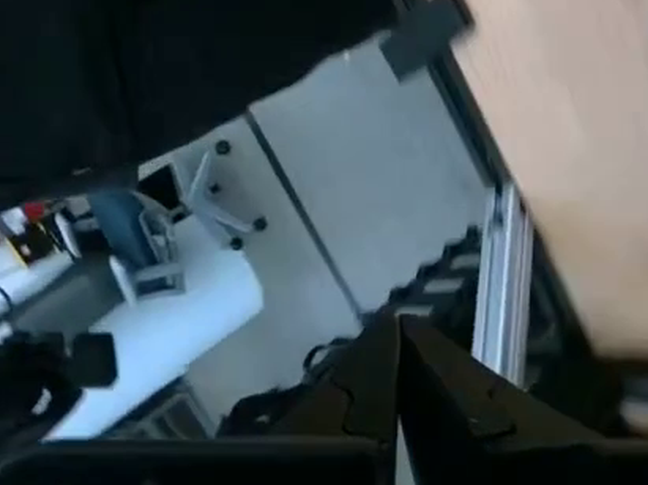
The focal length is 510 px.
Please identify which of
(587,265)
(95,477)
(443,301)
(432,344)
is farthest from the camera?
(443,301)

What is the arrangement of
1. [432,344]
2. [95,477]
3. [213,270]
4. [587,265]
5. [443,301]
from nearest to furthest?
1. [95,477]
2. [432,344]
3. [587,265]
4. [443,301]
5. [213,270]

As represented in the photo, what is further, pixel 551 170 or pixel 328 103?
pixel 328 103

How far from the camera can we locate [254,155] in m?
1.682

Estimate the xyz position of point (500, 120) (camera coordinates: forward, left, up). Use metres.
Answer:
(0.271, -0.096, 0.066)

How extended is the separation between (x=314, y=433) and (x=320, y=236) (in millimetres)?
1645

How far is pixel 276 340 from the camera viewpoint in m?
2.019

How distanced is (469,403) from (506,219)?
9.14 inches

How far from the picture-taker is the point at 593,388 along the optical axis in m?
0.266

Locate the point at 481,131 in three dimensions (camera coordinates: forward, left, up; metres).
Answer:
(0.282, -0.089, 0.062)

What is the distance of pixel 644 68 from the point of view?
0.664ft

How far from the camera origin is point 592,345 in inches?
11.81

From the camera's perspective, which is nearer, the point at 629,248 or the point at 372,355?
the point at 372,355

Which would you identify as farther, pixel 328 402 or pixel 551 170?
pixel 551 170

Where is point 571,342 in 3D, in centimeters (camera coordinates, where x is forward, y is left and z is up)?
(28.7, -14.3, -5.8)

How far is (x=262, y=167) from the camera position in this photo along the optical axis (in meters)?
1.687

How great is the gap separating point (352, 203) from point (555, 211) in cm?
119.1

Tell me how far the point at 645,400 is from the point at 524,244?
4.23 inches

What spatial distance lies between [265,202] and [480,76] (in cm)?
151.0

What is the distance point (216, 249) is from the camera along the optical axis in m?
1.728

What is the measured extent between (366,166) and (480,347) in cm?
110.1

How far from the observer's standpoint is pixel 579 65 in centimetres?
22.3

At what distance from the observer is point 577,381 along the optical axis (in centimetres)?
26.8
